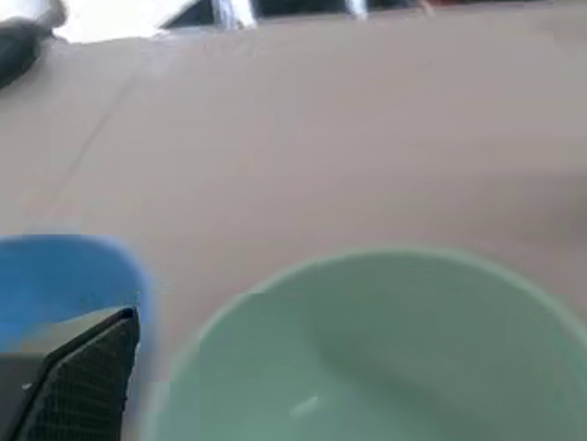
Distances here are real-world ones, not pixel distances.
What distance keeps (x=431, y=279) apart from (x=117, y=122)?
37.3 centimetres

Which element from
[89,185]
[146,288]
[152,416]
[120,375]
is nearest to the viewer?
[120,375]

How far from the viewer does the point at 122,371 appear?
9.7 centimetres

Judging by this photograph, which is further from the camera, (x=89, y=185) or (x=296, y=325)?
(x=89, y=185)

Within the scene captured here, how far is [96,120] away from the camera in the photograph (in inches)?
22.33

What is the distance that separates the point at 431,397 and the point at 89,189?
0.979 feet

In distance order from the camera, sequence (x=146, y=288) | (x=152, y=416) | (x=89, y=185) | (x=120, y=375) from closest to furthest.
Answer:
(x=120, y=375) → (x=152, y=416) → (x=146, y=288) → (x=89, y=185)

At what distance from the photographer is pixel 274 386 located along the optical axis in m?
0.256

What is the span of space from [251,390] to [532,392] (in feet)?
0.308

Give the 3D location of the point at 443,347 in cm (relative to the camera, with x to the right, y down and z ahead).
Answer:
(5.2, 4.4, 25.0)

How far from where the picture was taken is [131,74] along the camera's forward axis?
2.071 feet

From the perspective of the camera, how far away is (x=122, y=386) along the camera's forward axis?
0.097m

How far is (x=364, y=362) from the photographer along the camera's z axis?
0.261m

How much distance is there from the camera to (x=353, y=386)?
26.3 cm

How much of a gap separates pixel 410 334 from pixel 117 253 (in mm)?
130

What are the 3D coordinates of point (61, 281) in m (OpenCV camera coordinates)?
(-0.105, 0.028, 0.333)

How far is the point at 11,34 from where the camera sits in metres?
0.659

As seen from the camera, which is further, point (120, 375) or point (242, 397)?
point (242, 397)

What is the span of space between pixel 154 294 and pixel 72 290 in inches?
2.00

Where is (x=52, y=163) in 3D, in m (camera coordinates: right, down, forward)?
(-0.169, -0.040, 0.519)

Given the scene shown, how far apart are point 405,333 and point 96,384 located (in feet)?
0.596

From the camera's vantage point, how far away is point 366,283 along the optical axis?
0.252 m

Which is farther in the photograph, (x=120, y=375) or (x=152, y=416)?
(x=152, y=416)
